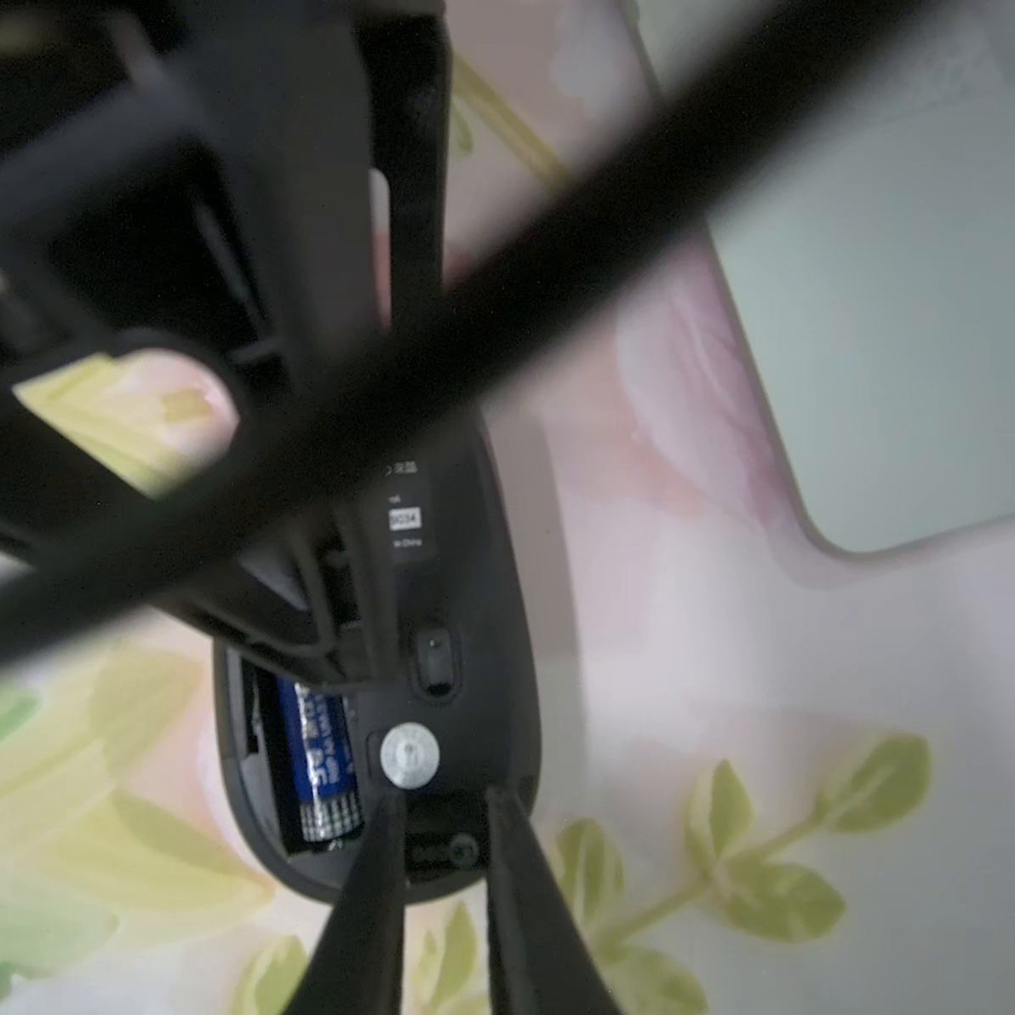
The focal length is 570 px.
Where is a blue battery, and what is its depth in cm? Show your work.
Pixel: (315, 721)
Edges: (290, 762), (351, 752)
Size in the image = √((351 - 290)² + (762 - 752)²) = 62 px
Real size ≈ 1.1 cm
Depth = focal length × real size / size in the image = 570 × 1.1 / 62 = 10.1 cm
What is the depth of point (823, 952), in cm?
11.6
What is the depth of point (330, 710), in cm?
10.3
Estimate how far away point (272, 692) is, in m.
0.106
